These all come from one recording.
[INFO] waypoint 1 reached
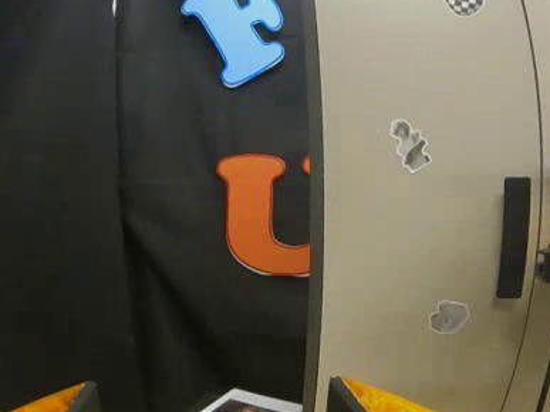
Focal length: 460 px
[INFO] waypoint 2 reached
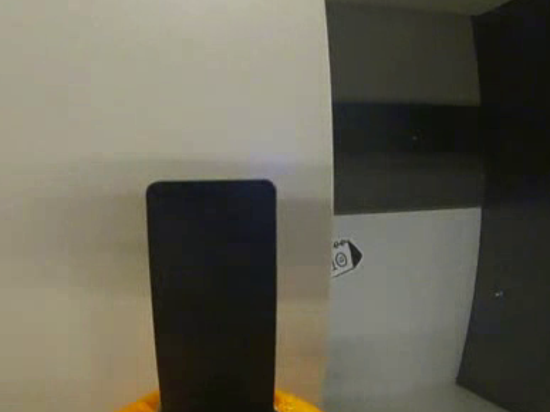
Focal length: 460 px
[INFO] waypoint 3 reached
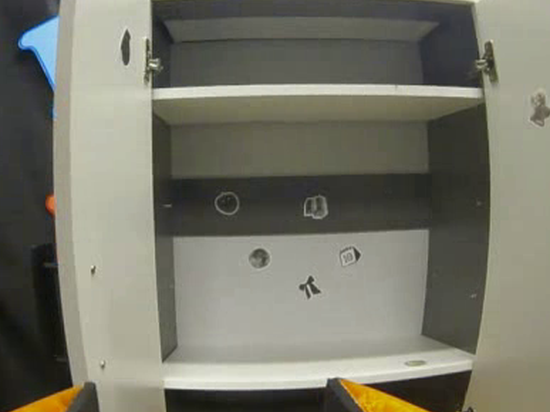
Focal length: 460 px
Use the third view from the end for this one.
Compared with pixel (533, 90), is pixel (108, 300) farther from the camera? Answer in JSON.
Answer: {"estimate": true}
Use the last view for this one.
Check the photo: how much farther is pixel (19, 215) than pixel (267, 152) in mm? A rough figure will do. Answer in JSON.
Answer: {"estimate_mm": 187}
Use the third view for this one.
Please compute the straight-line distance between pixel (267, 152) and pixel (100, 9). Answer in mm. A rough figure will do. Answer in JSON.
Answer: {"estimate_mm": 450}
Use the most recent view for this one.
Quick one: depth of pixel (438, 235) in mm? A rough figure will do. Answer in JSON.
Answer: {"estimate_mm": 717}
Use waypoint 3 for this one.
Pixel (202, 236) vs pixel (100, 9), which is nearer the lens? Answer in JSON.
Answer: {"estimate": "pixel (100, 9)"}
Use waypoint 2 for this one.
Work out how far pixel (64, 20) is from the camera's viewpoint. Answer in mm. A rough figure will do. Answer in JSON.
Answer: {"estimate_mm": 128}
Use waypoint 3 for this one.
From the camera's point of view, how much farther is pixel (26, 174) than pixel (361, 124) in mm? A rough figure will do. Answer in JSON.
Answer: {"estimate_mm": 180}
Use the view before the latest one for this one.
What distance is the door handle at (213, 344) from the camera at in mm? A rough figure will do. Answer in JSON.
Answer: {"estimate_mm": 111}
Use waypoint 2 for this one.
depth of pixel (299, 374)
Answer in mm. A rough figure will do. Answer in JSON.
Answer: {"estimate_mm": 160}
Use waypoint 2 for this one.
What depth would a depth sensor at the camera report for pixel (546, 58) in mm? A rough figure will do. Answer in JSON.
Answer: {"estimate_mm": 325}
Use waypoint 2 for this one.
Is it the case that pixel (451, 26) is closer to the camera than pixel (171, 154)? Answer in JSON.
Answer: {"estimate": false}
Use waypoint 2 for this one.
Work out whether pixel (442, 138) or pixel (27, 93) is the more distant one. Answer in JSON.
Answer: {"estimate": "pixel (442, 138)"}
